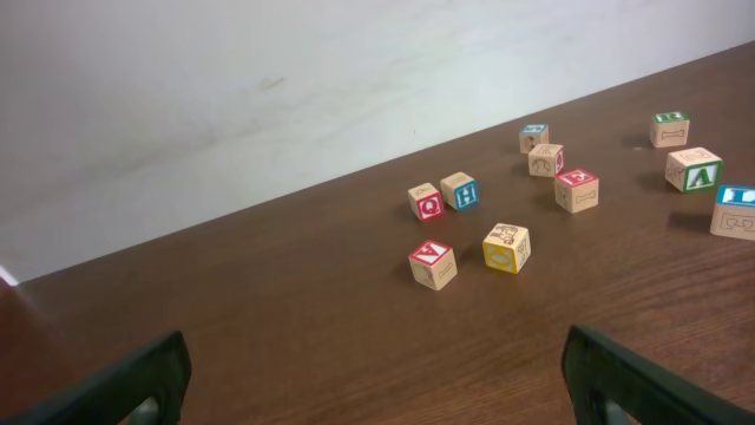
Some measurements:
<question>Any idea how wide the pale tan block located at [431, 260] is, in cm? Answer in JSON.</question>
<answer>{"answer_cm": 4.2}</answer>
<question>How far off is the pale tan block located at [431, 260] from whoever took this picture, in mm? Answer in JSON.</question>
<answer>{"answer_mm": 340}</answer>
